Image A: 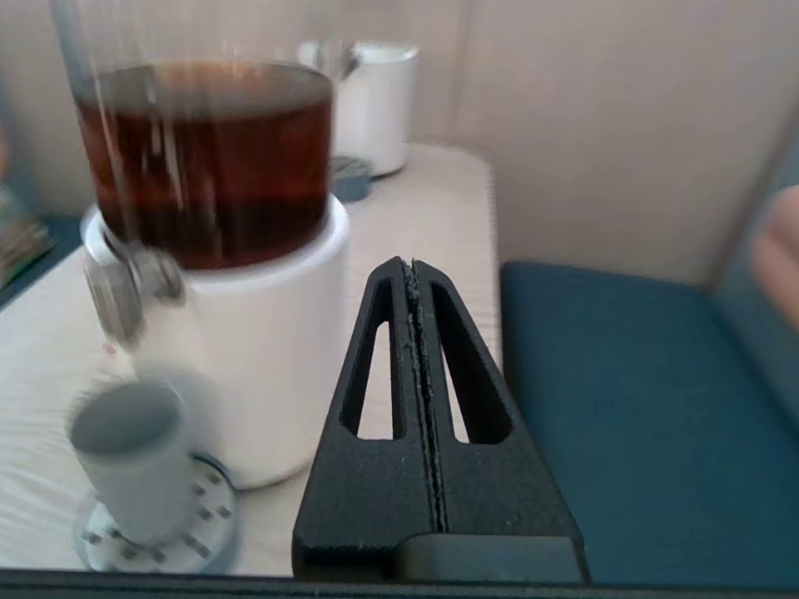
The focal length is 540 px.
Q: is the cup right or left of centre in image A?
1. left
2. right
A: 1
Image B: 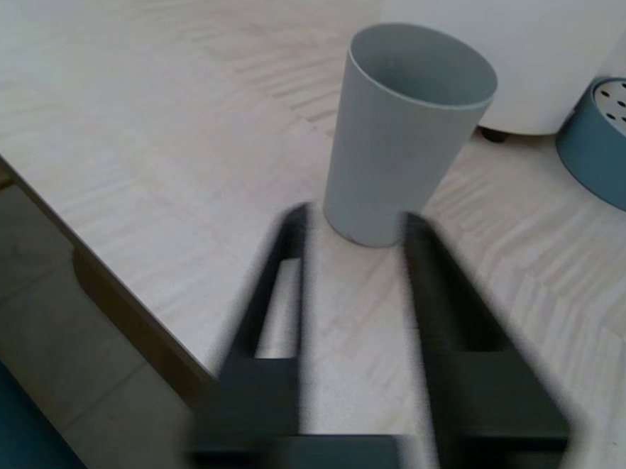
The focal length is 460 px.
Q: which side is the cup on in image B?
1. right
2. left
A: 1
